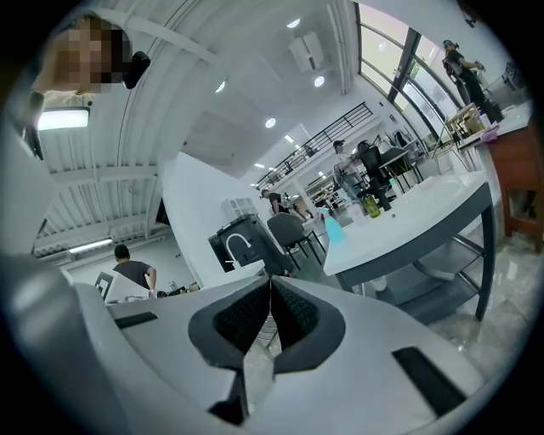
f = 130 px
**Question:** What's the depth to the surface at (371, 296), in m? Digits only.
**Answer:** 0.501

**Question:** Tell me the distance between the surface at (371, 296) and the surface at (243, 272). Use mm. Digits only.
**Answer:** 893

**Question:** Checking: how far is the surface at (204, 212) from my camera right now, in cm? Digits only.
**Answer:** 265.8

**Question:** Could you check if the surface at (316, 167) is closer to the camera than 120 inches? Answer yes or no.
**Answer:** no

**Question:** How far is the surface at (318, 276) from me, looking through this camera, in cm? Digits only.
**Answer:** 127.9

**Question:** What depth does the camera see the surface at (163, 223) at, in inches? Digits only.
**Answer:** 122.2

